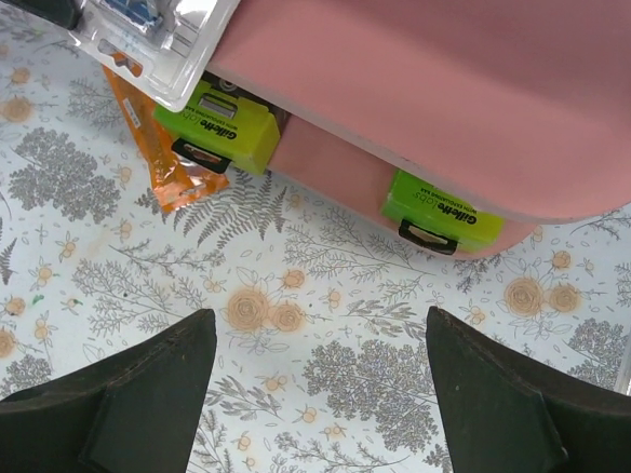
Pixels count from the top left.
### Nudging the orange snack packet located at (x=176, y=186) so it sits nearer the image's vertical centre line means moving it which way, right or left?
right

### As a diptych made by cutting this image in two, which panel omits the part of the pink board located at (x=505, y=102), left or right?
left

